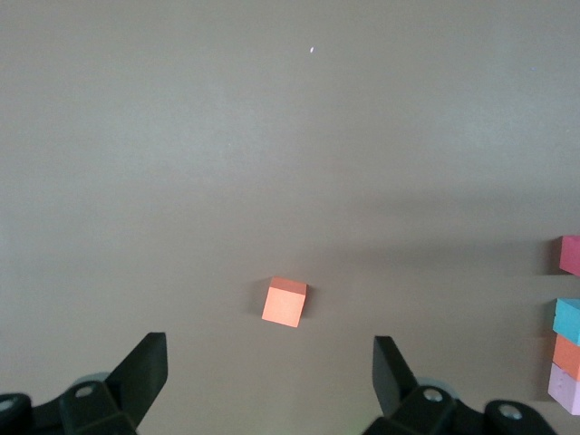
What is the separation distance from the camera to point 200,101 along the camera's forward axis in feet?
1.966

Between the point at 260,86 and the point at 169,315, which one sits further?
the point at 169,315

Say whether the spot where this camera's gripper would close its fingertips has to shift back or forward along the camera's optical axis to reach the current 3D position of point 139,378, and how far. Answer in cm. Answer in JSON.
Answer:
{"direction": "back", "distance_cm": 4.1}

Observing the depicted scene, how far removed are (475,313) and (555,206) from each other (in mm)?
229

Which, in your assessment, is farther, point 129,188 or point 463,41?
point 129,188

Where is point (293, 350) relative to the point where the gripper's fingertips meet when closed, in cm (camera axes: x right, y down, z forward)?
(1.1, 18.2, 50.0)

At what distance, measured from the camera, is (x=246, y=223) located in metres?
0.630

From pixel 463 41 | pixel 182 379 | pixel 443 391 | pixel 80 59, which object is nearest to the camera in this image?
pixel 443 391

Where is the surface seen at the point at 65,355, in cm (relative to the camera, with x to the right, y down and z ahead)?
(-45.2, 26.7, 69.2)

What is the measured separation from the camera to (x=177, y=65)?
1.942 feet

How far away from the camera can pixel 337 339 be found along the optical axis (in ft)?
2.153

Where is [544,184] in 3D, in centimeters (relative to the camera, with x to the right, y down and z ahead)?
(42.7, -6.3, 59.1)

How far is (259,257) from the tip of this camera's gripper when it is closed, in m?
0.477

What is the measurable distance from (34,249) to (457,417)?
0.776 m

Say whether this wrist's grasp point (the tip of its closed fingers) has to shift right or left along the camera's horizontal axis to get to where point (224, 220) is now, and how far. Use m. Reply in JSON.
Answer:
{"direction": "left", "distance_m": 0.113}

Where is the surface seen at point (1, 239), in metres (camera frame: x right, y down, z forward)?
(-0.553, 0.035, 0.660)

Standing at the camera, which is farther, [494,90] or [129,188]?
[129,188]

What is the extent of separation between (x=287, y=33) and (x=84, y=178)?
440 mm

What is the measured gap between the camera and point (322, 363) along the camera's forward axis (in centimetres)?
66.6

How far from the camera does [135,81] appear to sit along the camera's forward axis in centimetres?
60.0

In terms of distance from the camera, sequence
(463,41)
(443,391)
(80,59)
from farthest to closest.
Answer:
1. (80,59)
2. (463,41)
3. (443,391)

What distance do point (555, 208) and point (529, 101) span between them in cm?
18.9

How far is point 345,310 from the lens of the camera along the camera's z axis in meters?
0.646

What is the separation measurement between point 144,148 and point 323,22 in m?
0.372

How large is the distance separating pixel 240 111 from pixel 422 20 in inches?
13.00

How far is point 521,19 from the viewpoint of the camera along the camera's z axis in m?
0.552

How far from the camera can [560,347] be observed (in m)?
0.624
